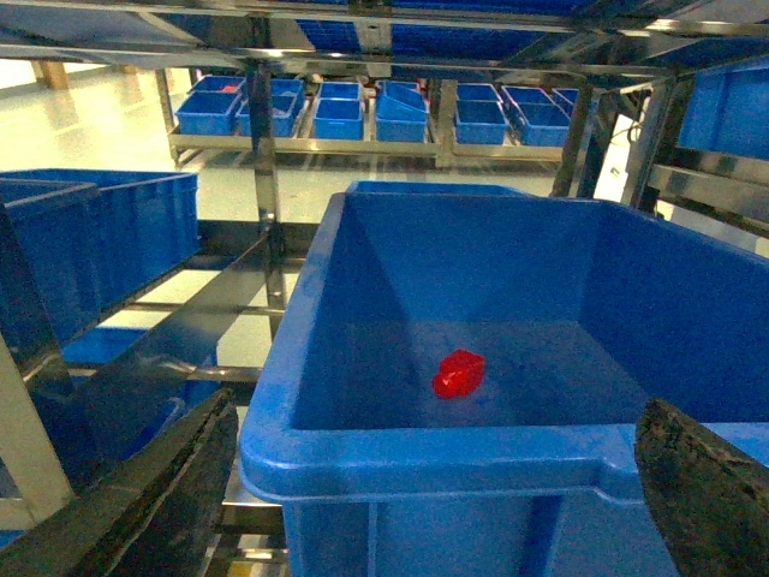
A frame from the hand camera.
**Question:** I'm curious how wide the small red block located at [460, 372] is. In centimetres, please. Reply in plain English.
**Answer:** The small red block located at [460, 372] is roughly 4.8 cm across.

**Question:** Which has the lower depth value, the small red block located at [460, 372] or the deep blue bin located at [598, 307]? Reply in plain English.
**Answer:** Between the small red block located at [460, 372] and the deep blue bin located at [598, 307], the one that comes first in depth is the small red block.

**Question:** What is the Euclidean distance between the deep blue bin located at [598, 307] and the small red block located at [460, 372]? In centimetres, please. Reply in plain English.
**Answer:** The vector from the deep blue bin located at [598, 307] to the small red block located at [460, 372] has a length of 23.9 cm.

